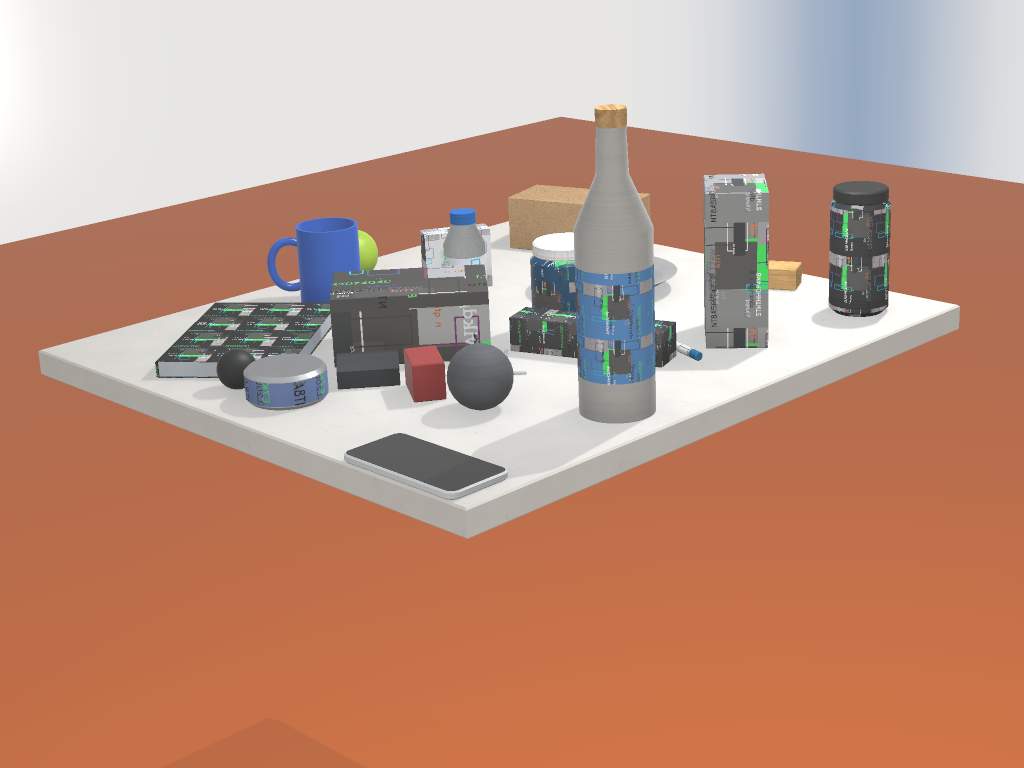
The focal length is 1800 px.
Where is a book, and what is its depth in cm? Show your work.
Pixel: (245, 333)
Endpoints: (177, 340), (321, 340)
Span in the image = 321 - 177 = 144 px
True span ≈ 15.9 cm
Depth = focal length · true span / span in the image = 1800 · 15.9 / 144 = 198.8 cm
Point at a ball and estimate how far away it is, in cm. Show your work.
Pixel: (480, 376)
Endpoints: (447, 376), (513, 376)
Span in the image = 513 - 447 = 66 px
True span ≈ 6.5 cm
Depth = focal length · true span / span in the image = 1800 · 6.5 / 66 = 177.3 cm
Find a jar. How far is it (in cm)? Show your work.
Pixel: (859, 248)
Endpoints: (858, 316), (861, 181)
Span in the image = √((861 - 858)² + (316 - 181)²) = 135 px
True span ≈ 15.1 cm
Depth = focal length · true span / span in the image = 1800 · 15.1 / 135 = 201.3 cm
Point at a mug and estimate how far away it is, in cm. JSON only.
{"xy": [319, 255], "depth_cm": 212.5}
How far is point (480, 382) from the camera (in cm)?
175.6
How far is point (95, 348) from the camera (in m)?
2.04
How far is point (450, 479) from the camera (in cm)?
160.2
